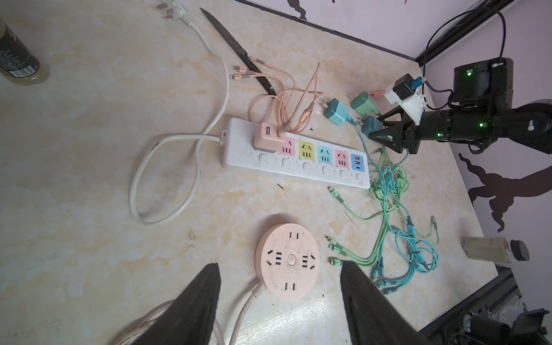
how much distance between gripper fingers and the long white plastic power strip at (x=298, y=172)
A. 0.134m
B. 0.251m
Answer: B
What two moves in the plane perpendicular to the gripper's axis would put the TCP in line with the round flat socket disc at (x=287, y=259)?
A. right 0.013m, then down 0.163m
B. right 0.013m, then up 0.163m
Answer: A
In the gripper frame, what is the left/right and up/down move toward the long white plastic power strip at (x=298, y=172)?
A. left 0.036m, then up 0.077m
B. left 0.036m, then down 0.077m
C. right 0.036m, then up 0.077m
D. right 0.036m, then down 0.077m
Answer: D
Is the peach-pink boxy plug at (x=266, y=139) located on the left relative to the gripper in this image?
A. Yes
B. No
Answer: A
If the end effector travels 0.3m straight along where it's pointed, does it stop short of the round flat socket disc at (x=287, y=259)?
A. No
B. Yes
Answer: A
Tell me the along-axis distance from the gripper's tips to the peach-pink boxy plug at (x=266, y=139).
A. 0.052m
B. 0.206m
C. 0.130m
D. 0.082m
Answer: B
